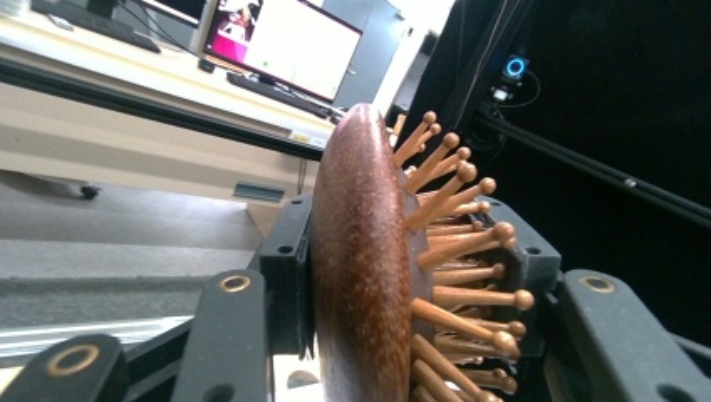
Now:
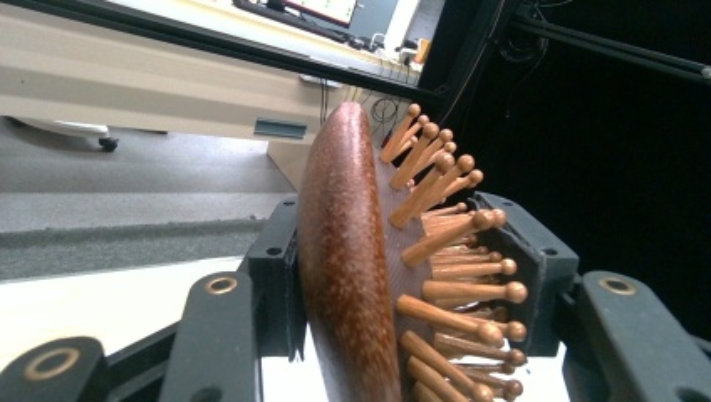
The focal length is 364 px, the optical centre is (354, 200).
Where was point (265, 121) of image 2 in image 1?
[245, 185]
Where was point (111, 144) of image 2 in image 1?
[92, 192]
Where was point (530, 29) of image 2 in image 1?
[490, 125]
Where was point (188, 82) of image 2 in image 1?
[175, 147]
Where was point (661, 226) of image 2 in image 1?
hidden
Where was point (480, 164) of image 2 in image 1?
hidden
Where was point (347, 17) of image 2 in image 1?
[332, 94]
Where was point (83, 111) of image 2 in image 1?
[70, 167]
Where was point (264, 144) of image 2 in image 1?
[242, 204]
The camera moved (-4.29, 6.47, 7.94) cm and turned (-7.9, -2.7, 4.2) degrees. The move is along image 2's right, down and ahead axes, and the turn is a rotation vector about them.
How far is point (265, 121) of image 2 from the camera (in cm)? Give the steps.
Match in image 1: (245, 185)
Lens distortion: small
With the camera's turn undone = (245, 185) rotated by (7.9, 2.7, -4.2) degrees = (259, 142)
Disparity in y = 142 - 121 = 21 px
Pixels from centre = 142 - 200 = -58 px
Depth = (focal length × move down - pixels from centre × move ahead) / disparity = (364 × 6.47 - (-58) × 7.94) / 21 = (2355.08 - (-460.52)) / 21 = 2815.6 / 21 = 134.1 cm
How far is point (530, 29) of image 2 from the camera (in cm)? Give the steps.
Match in image 1: (490, 125)
Lens distortion: small
With the camera's turn undone = (490, 125) rotated by (7.9, 2.7, -4.2) degrees = (508, 58)
Disparity in y = 58 - 29 = 29 px
Pixels from centre = 58 - 200 = -142 px
Depth = (focal length × move down - pixels from centre × move ahead) / disparity = (364 × 6.47 - (-142) × 7.94) / 29 = (2355.08 - (-1127.48)) / 29 = 3482.56 / 29 = 120.1 cm
